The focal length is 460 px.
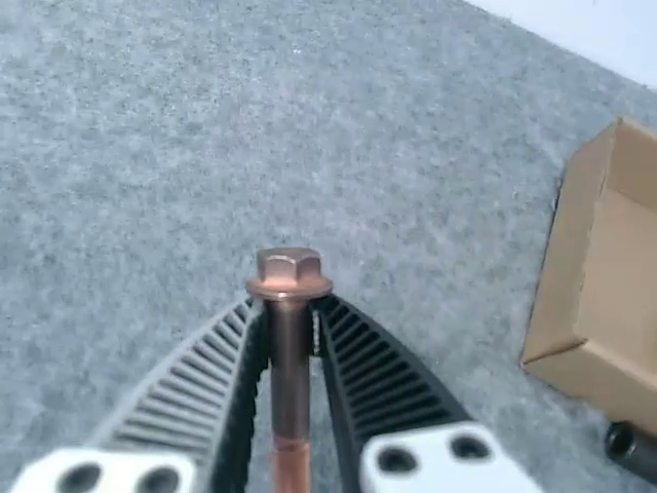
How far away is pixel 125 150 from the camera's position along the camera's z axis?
0.807 ft

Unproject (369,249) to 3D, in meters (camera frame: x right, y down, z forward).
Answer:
(0.021, -0.001, 0.251)

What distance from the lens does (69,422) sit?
17.9cm

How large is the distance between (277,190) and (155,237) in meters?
0.069

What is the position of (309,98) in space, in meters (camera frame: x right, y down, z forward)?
(-0.013, -0.098, 0.296)

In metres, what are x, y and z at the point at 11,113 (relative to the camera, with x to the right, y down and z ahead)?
(-0.165, -0.071, 0.240)

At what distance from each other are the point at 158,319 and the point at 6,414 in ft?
0.211

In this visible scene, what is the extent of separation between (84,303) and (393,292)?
146 mm

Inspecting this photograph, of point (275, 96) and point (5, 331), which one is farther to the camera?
point (275, 96)

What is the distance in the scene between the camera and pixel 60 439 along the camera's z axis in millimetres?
176

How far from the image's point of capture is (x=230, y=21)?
310 mm

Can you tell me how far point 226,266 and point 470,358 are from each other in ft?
0.427

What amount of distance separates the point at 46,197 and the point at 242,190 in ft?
0.304

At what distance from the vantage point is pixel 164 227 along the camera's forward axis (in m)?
0.229

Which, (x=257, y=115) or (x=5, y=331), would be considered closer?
(x=5, y=331)

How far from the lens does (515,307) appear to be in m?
0.255

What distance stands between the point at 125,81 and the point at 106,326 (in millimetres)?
149

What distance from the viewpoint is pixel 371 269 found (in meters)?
0.245

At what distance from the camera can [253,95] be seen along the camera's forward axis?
0.940ft

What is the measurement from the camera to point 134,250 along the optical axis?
220mm
